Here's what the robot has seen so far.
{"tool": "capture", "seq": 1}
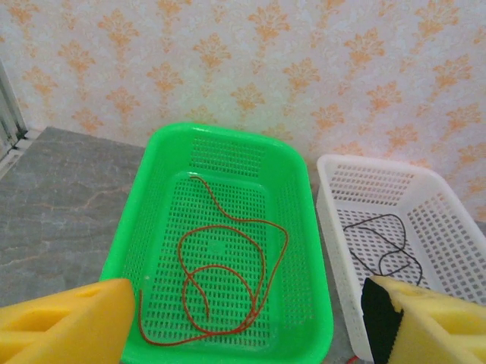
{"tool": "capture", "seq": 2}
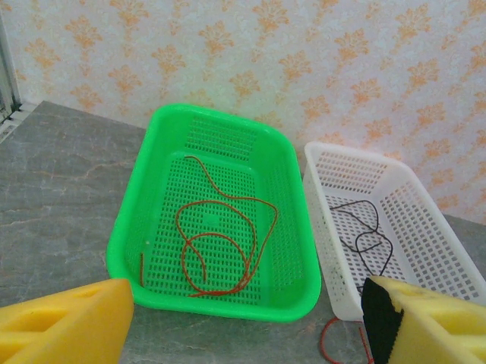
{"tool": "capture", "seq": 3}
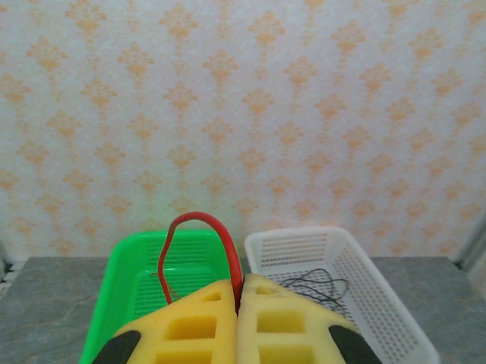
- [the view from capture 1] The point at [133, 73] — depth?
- Approximately 48.9 cm
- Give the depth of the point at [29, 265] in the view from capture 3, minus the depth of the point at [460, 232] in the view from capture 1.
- 19.0 cm
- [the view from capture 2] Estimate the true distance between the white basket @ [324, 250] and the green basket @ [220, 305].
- Approximately 23.1 cm
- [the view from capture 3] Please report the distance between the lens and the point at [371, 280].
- Approximately 62.7 cm
